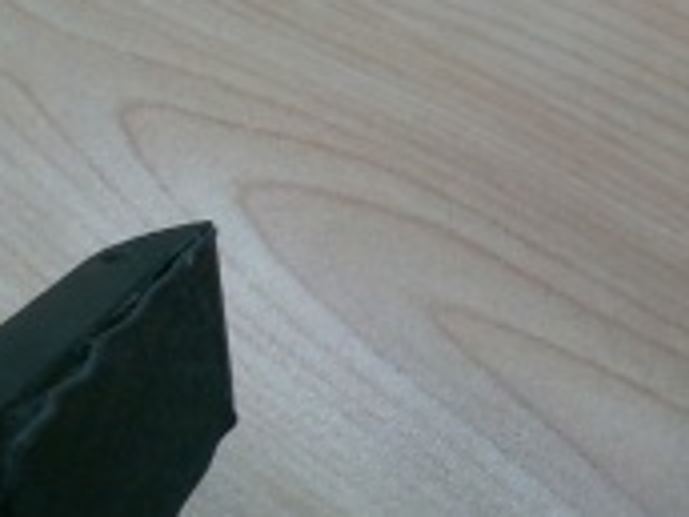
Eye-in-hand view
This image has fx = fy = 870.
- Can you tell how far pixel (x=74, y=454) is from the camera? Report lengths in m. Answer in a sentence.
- Pixel (x=74, y=454) appears at a camera distance of 0.071 metres.
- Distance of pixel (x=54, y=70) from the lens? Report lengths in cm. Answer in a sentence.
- From the lens, pixel (x=54, y=70) is about 16.8 centimetres away.
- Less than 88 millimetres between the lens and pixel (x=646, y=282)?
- No
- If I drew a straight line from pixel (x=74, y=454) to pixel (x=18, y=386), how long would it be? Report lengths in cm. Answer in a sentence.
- A straight line from pixel (x=74, y=454) to pixel (x=18, y=386) would be 0.7 centimetres long.
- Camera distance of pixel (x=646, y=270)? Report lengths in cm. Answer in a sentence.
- The distance from the camera to pixel (x=646, y=270) is 13.1 centimetres.
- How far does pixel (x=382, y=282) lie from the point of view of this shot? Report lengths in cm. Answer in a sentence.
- From the lens, pixel (x=382, y=282) is about 13.7 centimetres away.
